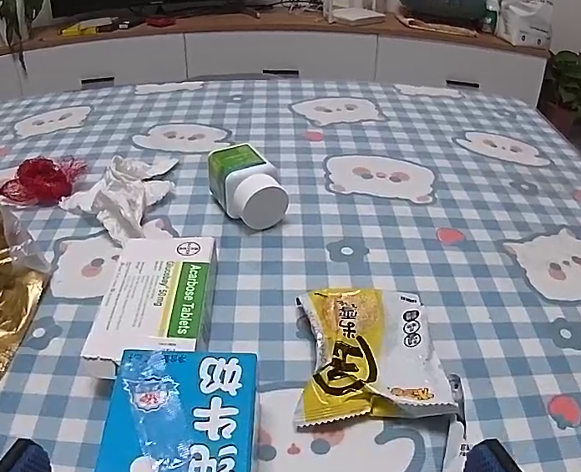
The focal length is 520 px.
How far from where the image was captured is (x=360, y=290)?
0.309m

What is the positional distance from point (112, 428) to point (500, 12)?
1.696 metres

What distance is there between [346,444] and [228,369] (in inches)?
2.87

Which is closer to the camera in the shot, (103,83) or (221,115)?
(221,115)

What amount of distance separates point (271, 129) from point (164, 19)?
1.173 metres

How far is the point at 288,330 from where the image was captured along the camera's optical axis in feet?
0.995

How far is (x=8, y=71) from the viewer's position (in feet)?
4.787

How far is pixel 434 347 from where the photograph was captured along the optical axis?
11.58 inches

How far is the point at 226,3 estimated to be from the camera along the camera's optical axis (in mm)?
1578

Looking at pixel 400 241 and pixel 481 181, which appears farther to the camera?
pixel 481 181

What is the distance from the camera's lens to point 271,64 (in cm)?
150.7

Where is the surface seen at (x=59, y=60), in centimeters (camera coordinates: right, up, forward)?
(-71.7, 57.8, 145.7)

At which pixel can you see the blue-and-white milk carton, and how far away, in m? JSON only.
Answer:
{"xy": [177, 463], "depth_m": 0.185}

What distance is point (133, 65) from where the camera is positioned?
1.489m

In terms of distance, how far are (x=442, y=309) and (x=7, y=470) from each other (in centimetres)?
28.7

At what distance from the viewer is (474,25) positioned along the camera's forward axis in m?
1.524

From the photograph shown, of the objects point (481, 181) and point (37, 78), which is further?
point (37, 78)

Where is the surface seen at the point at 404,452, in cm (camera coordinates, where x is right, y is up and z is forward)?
(5.8, -10.6, 23.6)
